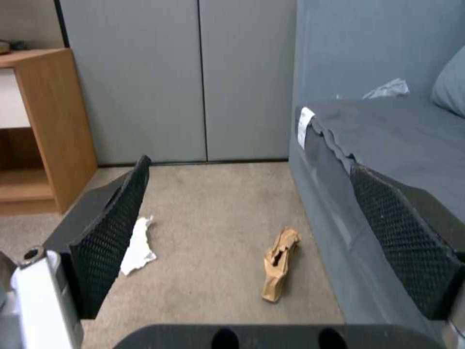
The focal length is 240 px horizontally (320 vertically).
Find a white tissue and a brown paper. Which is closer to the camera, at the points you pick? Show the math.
White tissue: pixel (139, 255), depth ≈ 70.1 cm
Brown paper: pixel (278, 255), depth ≈ 62.2 cm
Comparison: 62.2 < 70.1
Closer: brown paper
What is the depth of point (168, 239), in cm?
77.5
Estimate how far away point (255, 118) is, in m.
1.065
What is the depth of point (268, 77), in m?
1.003
